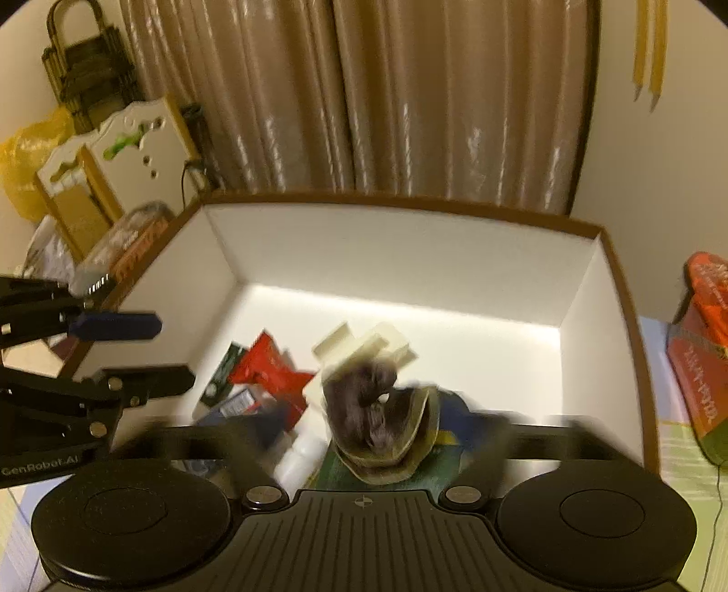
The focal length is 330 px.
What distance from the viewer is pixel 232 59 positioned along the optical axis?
922 mm

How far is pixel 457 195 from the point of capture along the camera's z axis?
117.4 cm

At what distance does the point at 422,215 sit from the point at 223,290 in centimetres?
21.5

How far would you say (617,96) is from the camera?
0.492 meters

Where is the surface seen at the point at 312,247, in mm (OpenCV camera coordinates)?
(-43, -56, 277)

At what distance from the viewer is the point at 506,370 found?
0.826 ft

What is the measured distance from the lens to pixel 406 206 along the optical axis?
224mm

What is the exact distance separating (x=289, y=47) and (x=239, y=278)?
1020mm

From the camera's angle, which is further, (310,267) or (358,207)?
(310,267)

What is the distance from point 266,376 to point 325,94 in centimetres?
104.4

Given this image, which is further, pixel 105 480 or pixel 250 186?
pixel 250 186

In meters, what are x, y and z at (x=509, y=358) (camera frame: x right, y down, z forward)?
(0.119, 0.035, 0.259)

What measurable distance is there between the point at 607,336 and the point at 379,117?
110.4 centimetres

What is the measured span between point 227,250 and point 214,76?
115.5 cm

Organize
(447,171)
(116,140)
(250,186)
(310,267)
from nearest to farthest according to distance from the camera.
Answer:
(310,267) < (116,140) < (447,171) < (250,186)

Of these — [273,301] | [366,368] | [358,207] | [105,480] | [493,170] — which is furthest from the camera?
[493,170]

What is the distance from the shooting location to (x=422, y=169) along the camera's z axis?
1.116 meters

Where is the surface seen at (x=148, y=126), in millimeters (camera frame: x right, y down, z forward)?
(-620, -542, 722)

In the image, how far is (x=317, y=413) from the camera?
22.6 centimetres

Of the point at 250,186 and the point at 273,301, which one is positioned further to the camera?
the point at 250,186

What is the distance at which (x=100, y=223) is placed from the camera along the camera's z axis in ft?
2.363

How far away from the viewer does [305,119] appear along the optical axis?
1092 mm
